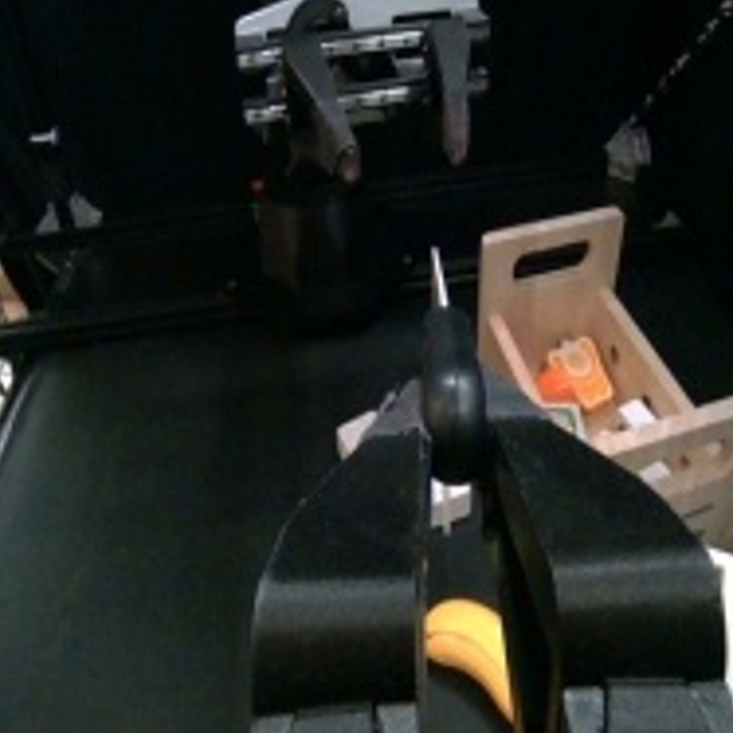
is point (311, 425) more distant from the lens than point (640, 378)
yes

Is point (135, 731) in front of point (37, 17), as seen from the camera?
yes

Say which is more distant from the camera: point (644, 264) or point (488, 139). Use a full sentence.
In this photo, of point (644, 264) and point (488, 139), the more distant one is point (488, 139).

How far into the scene is point (68, 99), counting from the camera, in centimeters? Use a full sentence.
The camera's distance to point (68, 99) comes out to 77.0 centimeters.

